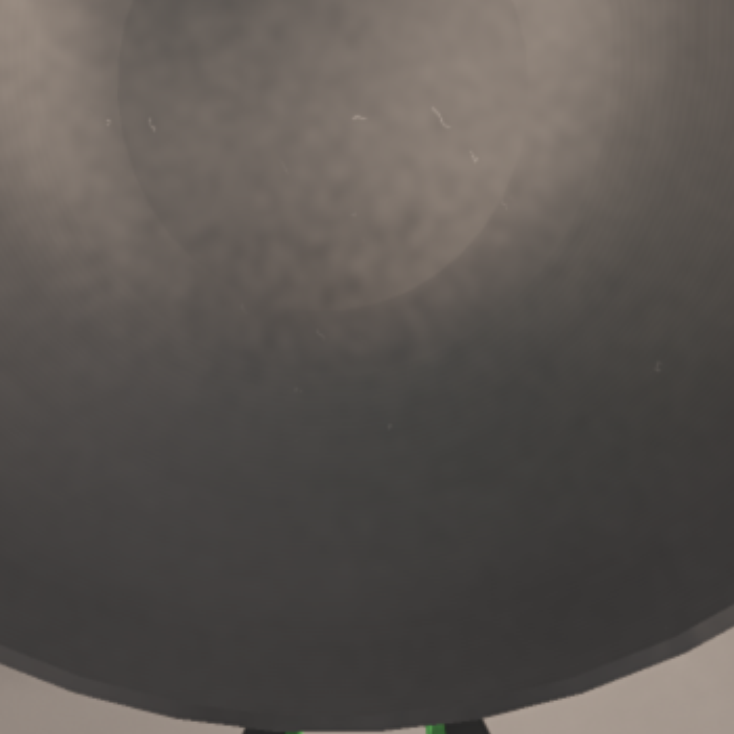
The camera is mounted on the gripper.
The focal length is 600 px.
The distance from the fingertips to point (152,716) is 0.059 meters.
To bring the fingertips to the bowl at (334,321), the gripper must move 0.005 meters left, 0.065 meters up and 0.011 meters forward.
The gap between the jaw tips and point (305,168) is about 0.090 meters.
